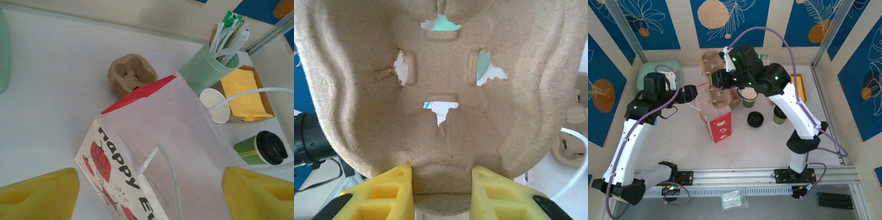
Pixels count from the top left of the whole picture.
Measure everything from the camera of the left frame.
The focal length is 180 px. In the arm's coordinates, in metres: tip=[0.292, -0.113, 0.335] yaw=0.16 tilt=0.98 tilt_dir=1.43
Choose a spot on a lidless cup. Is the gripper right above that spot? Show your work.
Lidless cup: pixel (216, 104)
Where the gripper would land: (85, 194)
Offset right in the image ≈ 0.246 m
Offset up in the image ≈ 0.185 m
Image right, in the arm's axes = (cos(yaw), sin(yaw)) = (cos(0.16), sin(0.16)) = (0.987, 0.159)
Image up, in the arm's axes = (-sin(yaw), cos(yaw)) = (-0.159, 0.987)
Move = offset right * image right + offset up * image up = 0.246 * (0.987, 0.159) + 0.185 * (-0.159, 0.987) = (0.213, 0.222) m
New position = tip + move = (0.292, -0.113) + (0.213, 0.222) = (0.505, 0.109) m
Length of the move = sqrt(0.213^2 + 0.222^2) = 0.308 m
Lined up (within 0.02 m)? 0.308 >= 0.02, so no
